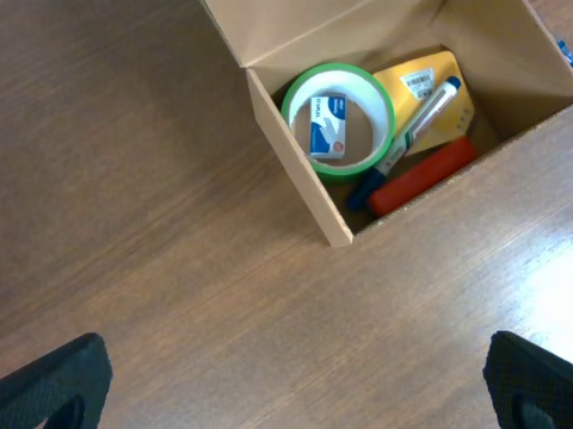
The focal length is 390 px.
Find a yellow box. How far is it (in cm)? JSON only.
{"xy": [421, 81], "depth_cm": 33.9}
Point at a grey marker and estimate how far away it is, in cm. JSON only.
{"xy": [427, 110], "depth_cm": 32.8}
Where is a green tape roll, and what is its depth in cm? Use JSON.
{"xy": [338, 72], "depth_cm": 30.6}
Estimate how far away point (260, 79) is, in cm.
27.4
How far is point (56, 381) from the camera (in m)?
0.075
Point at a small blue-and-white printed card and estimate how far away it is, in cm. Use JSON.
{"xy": [328, 129], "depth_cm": 33.2}
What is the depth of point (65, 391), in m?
0.077
